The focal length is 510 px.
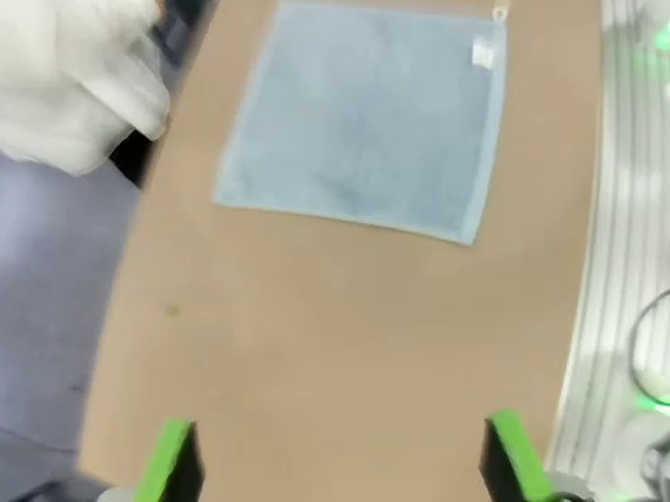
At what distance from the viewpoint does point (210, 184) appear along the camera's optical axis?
0.673 metres

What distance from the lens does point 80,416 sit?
1.581 m

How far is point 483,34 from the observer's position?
0.659 meters

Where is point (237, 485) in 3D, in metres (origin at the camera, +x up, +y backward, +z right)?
(-0.293, -0.580, -0.123)

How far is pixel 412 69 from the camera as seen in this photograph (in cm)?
66.3

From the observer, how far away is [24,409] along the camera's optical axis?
1.628 m

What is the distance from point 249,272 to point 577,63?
0.537 meters

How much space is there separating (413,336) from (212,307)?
25.6 cm

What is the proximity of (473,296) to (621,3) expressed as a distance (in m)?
0.690

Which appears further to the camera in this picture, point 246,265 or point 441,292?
point 246,265

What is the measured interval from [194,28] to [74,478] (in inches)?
64.44

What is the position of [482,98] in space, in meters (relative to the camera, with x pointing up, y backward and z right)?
(0.206, -0.637, 0.194)

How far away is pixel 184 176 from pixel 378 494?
491 millimetres

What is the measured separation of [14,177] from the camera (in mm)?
1860

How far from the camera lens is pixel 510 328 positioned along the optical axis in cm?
56.8

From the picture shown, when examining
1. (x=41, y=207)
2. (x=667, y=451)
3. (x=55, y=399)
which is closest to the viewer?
(x=667, y=451)

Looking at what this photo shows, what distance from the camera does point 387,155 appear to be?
0.640m

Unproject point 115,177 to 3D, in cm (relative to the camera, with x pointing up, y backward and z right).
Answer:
(28.0, -174.8, -81.2)

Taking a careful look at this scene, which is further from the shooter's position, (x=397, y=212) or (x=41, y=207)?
(x=41, y=207)

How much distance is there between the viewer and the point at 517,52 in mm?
644

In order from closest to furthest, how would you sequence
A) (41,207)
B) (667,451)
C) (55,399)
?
(667,451), (55,399), (41,207)

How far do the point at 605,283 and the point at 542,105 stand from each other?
11.23 inches

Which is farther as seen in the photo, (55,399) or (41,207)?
(41,207)
